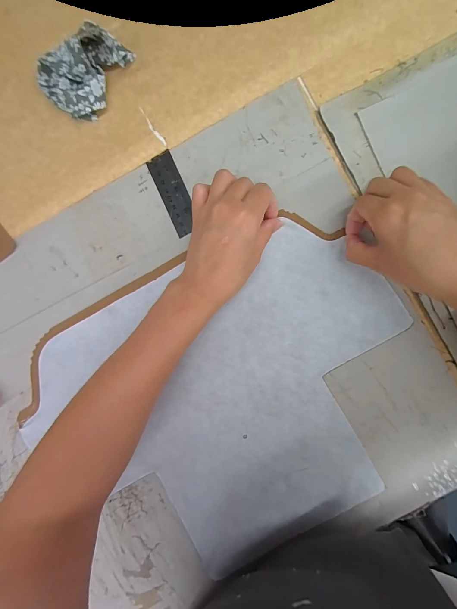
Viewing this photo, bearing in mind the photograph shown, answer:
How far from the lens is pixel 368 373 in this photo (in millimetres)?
300

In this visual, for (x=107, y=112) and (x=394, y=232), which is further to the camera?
(x=107, y=112)

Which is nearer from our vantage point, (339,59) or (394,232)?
(394,232)

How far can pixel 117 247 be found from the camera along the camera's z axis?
310 millimetres

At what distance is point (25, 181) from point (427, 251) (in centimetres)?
39.5

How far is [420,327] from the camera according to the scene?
0.297 m

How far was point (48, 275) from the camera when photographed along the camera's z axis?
0.312 meters

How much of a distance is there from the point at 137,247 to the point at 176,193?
0.238 ft

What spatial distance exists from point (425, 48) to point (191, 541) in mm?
577

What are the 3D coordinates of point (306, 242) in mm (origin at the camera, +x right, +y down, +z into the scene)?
(84, -67, 302)

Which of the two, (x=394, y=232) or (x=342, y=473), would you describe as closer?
(x=394, y=232)

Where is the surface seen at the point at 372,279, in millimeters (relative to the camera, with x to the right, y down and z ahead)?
(152, -27, 297)

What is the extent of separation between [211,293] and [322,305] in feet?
0.419

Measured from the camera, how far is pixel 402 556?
7.96 inches

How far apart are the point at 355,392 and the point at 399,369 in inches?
1.99

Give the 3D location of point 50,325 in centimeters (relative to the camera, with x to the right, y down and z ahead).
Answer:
(-19.5, 2.3, 31.1)

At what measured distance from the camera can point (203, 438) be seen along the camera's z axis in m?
0.304

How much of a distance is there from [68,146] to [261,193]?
0.731 feet

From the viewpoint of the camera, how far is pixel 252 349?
0.998 feet

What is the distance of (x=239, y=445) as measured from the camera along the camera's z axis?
30.3 cm

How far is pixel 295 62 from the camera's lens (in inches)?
11.80
